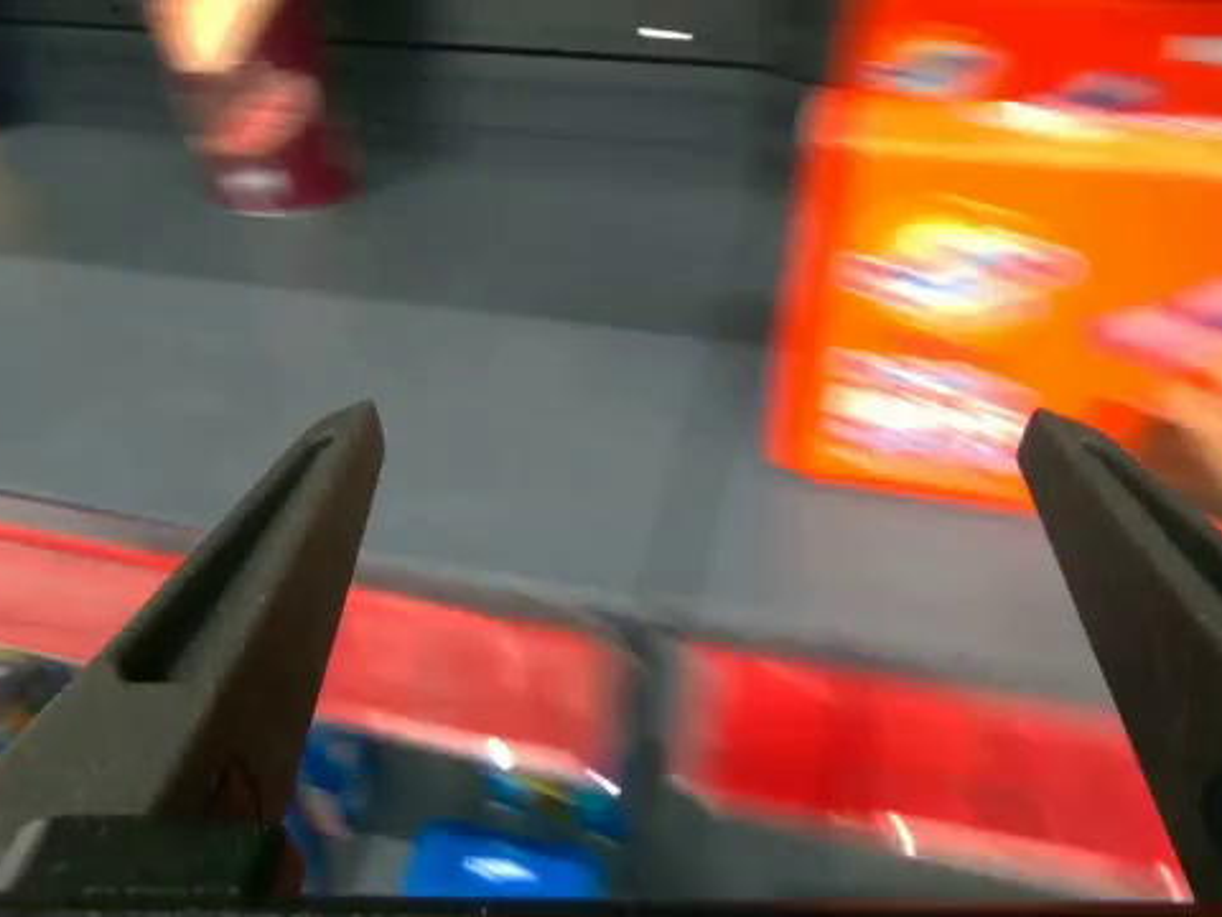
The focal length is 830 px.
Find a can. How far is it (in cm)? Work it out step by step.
Pixel: (255, 115)
Endpoints: (186, 113), (323, 85)
Span in the image = sqrt((323 - 186)^2 + (113 - 85)^2) = 140 px
Real span: about 6.0 cm
Depth = focal length * real span / span in the image = 830 * 6.0 / 140 = 35.6 cm
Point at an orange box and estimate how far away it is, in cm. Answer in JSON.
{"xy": [1111, 304], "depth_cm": 18.9}
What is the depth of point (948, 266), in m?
0.188
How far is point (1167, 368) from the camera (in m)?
0.197
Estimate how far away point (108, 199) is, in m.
0.392
